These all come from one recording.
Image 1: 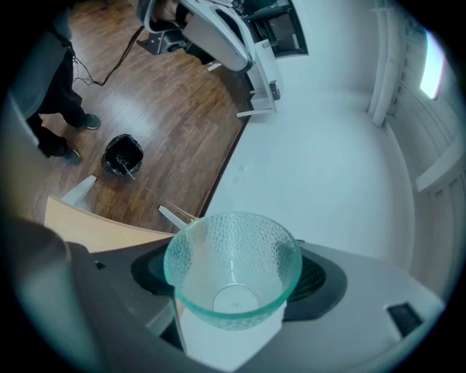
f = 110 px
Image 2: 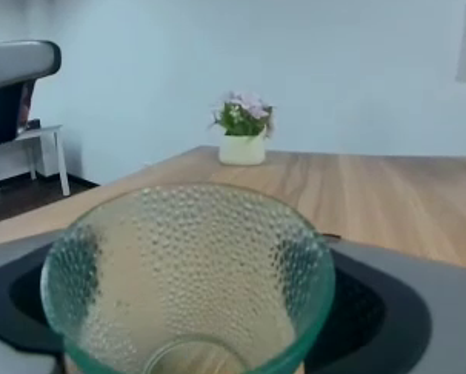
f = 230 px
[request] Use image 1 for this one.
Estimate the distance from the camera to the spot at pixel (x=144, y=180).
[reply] It's 0.88 meters away.
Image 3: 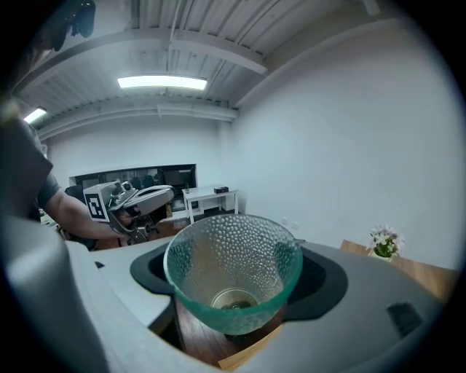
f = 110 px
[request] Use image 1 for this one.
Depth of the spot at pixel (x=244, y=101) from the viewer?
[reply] It's about 1.92 meters away.
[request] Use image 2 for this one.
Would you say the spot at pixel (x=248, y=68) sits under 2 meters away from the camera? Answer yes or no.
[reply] Yes
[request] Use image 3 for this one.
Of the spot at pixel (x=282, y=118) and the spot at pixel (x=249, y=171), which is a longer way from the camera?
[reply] That's the spot at pixel (x=249, y=171).
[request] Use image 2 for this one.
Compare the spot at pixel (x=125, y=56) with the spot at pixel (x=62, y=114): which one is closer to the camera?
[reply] It's the spot at pixel (x=125, y=56).
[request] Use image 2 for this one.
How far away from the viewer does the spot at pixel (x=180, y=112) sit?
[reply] Around 1.48 meters.
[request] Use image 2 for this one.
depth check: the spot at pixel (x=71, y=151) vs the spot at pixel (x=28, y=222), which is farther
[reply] It would be the spot at pixel (x=71, y=151).
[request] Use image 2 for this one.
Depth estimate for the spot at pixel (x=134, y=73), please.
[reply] 1.51 meters from the camera.
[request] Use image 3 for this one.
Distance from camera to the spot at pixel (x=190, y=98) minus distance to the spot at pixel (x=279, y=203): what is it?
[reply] 0.57 meters farther.
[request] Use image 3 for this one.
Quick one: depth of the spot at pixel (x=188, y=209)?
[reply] Estimated at 2.66 meters.
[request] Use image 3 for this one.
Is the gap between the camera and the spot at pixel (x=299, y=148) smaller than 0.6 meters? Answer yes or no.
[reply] No
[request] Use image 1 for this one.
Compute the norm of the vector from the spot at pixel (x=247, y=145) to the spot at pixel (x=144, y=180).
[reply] The distance is about 1.48 meters.
